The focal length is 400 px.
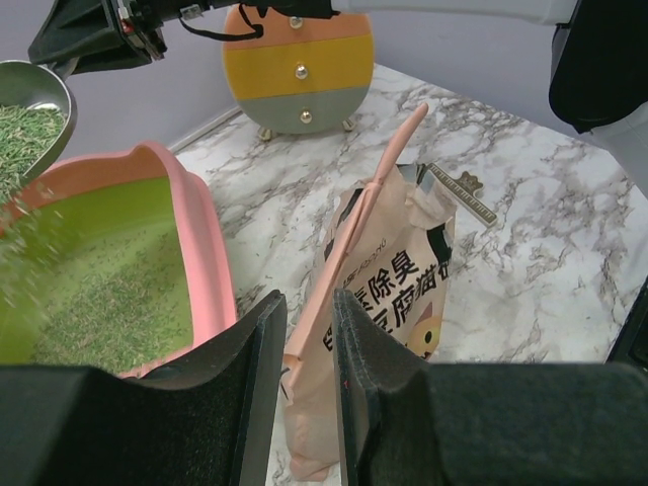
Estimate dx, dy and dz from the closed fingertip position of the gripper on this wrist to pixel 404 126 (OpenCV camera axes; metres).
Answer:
(0.054, -0.093, 0.091)

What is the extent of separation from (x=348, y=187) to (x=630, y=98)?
0.400 m

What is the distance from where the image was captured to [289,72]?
0.606 meters

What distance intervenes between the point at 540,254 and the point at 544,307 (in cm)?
8.3

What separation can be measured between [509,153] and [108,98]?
0.655 metres

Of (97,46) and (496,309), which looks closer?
(97,46)

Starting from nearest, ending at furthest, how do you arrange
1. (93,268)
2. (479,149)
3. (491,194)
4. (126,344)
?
(126,344)
(93,268)
(491,194)
(479,149)

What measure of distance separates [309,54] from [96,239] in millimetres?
418

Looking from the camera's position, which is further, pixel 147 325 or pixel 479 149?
pixel 479 149

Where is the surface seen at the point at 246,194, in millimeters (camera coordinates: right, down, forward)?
(-130, -86, 638)

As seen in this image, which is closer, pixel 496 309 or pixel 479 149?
pixel 496 309

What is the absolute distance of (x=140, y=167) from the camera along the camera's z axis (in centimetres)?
51.9

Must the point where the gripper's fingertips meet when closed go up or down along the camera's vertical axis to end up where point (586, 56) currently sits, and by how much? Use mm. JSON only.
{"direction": "up", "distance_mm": 150}

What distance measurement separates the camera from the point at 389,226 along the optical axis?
0.277 meters

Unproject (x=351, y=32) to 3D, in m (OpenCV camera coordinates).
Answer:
(0.035, -0.315, 0.576)

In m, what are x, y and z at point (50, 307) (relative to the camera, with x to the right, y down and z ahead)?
(-0.363, 0.077, 0.514)

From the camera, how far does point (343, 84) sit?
0.634 m

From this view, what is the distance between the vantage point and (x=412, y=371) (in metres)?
0.073

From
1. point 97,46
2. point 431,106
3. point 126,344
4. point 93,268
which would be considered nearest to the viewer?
point 97,46

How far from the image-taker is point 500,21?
26.75 inches

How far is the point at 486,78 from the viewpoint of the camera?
0.756 meters

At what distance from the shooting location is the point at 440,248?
330 millimetres

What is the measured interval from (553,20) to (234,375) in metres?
0.323

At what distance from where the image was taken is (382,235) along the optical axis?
0.878 ft

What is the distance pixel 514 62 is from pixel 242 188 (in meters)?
0.533

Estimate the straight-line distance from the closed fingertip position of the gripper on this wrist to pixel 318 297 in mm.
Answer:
62

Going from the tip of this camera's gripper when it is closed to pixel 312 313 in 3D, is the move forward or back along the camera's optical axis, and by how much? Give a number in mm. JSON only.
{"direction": "forward", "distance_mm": 59}
